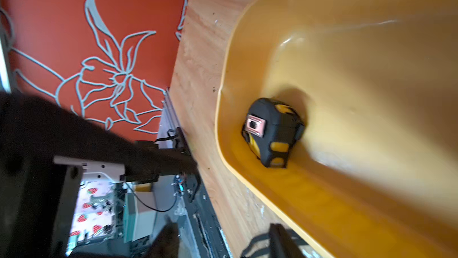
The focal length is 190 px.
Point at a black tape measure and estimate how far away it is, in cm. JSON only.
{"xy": [273, 126], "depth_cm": 19.0}
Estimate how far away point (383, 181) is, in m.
0.144
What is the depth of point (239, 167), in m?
0.203
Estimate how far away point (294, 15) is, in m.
0.185
